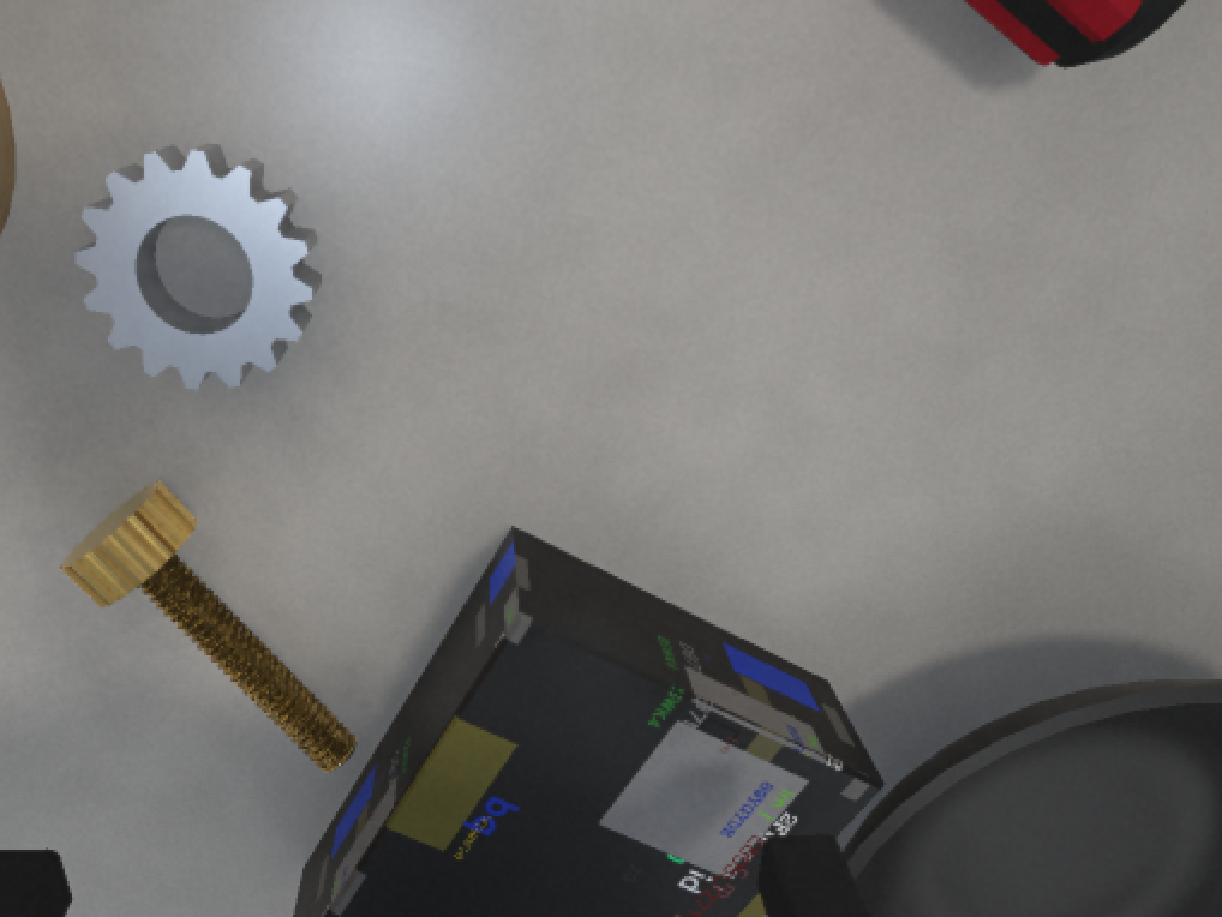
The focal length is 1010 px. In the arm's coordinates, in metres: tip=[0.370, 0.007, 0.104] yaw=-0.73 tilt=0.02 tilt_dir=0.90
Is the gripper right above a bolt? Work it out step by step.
Bolt: at (200, 613)
Spot straight below the gripper: (428, 652)
Offset right in the image ≈ -0.033 m
Offset up in the image ≈ 0.016 m
Image right, in the arm's axes = (cos(yaw), sin(yaw)) = (cos(-0.73), sin(-0.73)) = (0.745, -0.667)
Image up, in the arm's axes = (-sin(yaw), cos(yaw)) = (0.667, 0.745)
Move = offset right × image right + offset up × image up = -0.033 × (0.745, -0.667) + 0.016 × (0.667, 0.745) = (-0.014, 0.034) m
New position = tip + move = (0.370, 0.007) + (-0.014, 0.034) = (0.356, 0.041) m
Distance to move = √((-0.014)² + 0.034²) = 0.037 m
Lined up (within 0.02 m)? 0.037 ≥ 0.02, so no
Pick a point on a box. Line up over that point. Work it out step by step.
Box: at (567, 822)
Spot straight below the gripper: (428, 652)
Offset right in the image ≈ 0.021 m
Offset up in the image ≈ -0.012 m
Image right, in the arm's axes = (cos(yaw), sin(yaw)) = (cos(-0.73), sin(-0.73)) = (0.745, -0.667)
Image up, in the arm's axes = (-sin(yaw), cos(yaw)) = (0.667, 0.745)
Move = offset right × image right + offset up × image up = 0.021 × (0.745, -0.667) + (-0.012) × (0.667, 0.745) = (0.008, -0.023) m
New position = tip + move = (0.370, 0.007) + (0.008, -0.023) = (0.378, -0.016) m
Distance to move = √(0.008² + (-0.023)²) = 0.024 m
Lined up already (within 0.02 m)? 0.024 ≥ 0.02, so no
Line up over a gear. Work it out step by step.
Gear: at (145, 289)
Spot straight below the gripper: (428, 652)
Offset right in the image ≈ -0.035 m
Offset up in the image ≈ 0.063 m
Image right, in the arm's axes = (cos(yaw), sin(yaw)) = (cos(-0.73), sin(-0.73)) = (0.745, -0.667)
Image up, in the arm's axes = (-sin(yaw), cos(yaw)) = (0.667, 0.745)
Move = offset right × image right + offset up × image up = -0.035 × (0.745, -0.667) + 0.063 × (0.667, 0.745) = (0.016, 0.070) m
New position = tip + move = (0.370, 0.007) + (0.016, 0.070) = (0.386, 0.077) m
Distance to move = √(0.016² + 0.070²) = 0.072 m
Lined up already (within 0.02 m)? 0.072 ≥ 0.02, so no
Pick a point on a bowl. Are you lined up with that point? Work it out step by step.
Bowl: at (1155, 896)
Spot straight below the gripper: (428, 652)
Offset right in the image ≈ 0.135 m
Offset up in the image ≈ -0.054 m
Image right, in the arm's axes = (cos(yaw), sin(yaw)) = (cos(-0.73), sin(-0.73)) = (0.745, -0.667)
Image up, in the arm's axes = (-sin(yaw), cos(yaw)) = (0.667, 0.745)
Move = offset right × image right + offset up × image up = 0.135 × (0.745, -0.667) + (-0.054) × (0.667, 0.745) = (0.065, -0.130) m
New position = tip + move = (0.370, 0.007) + (0.065, -0.130) = (0.435, -0.123) m
Distance to move = √(0.065² + (-0.130)²) = 0.145 m
Lined up (within 0.02 m)? 0.145 ≥ 0.02, so no
